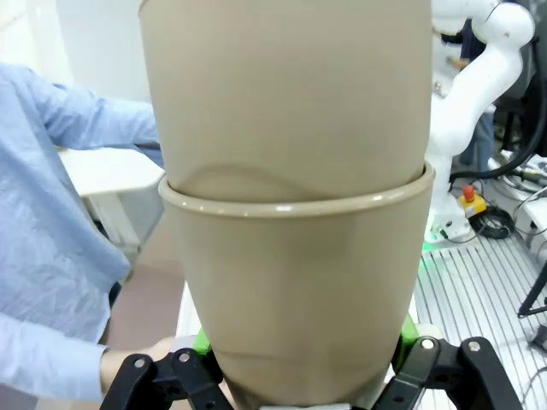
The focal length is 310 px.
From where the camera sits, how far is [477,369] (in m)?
0.072

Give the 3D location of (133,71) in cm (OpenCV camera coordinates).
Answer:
(-111.9, -111.2, 213.1)

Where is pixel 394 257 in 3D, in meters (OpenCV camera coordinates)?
(0.029, 0.011, 0.071)

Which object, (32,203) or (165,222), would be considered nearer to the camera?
(32,203)

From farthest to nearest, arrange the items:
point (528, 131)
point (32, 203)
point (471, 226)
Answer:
1. point (528, 131)
2. point (471, 226)
3. point (32, 203)

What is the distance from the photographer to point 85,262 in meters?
0.564

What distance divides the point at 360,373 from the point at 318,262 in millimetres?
50

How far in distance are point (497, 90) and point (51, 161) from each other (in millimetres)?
986

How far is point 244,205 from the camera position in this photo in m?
0.063

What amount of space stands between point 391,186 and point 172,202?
51 mm

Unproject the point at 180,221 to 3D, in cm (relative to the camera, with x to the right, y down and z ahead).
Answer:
(-2.2, 0.3, 7.1)

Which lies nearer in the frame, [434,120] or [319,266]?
[319,266]

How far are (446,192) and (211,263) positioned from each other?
2.796 feet

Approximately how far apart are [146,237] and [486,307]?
233.5 centimetres

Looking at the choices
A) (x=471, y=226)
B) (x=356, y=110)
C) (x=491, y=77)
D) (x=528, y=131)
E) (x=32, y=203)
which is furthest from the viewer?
(x=528, y=131)

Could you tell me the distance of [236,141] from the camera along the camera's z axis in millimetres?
60

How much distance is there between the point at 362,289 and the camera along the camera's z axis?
0.233ft

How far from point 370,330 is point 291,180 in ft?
0.161

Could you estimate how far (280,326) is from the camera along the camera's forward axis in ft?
0.244

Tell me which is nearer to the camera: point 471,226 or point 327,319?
point 327,319

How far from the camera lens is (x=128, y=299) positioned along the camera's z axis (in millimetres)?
625

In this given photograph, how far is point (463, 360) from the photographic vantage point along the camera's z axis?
0.259 feet

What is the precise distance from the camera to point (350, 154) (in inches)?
2.37
